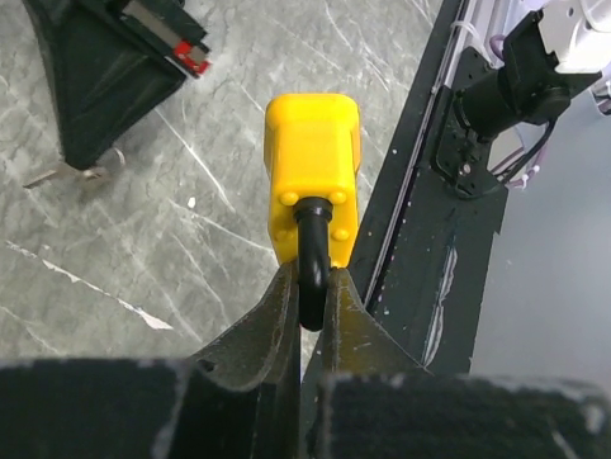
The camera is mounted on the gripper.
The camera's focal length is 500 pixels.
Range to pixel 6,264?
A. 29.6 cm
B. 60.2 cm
A

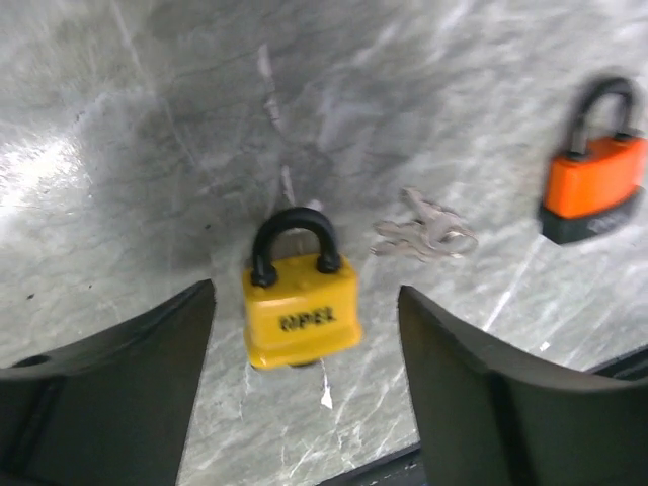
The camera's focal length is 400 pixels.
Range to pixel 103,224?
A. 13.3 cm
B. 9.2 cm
A

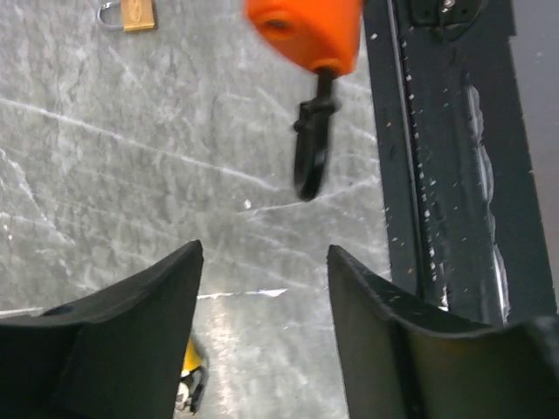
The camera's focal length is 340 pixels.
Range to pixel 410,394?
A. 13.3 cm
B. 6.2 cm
B

